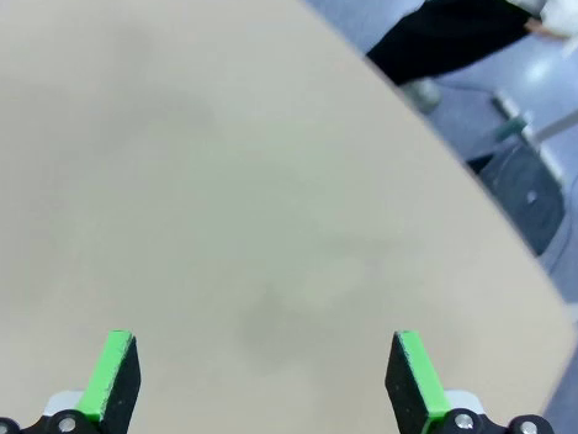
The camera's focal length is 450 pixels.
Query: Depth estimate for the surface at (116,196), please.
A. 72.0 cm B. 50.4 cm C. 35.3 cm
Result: C. 35.3 cm
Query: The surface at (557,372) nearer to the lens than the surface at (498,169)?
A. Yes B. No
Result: A. Yes
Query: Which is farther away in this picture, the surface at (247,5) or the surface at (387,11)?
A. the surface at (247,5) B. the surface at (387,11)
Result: B. the surface at (387,11)
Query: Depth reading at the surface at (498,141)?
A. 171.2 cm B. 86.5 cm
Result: A. 171.2 cm
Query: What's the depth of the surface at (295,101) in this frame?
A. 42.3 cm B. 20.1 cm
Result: A. 42.3 cm
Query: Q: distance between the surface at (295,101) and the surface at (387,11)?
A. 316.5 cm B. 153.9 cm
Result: B. 153.9 cm
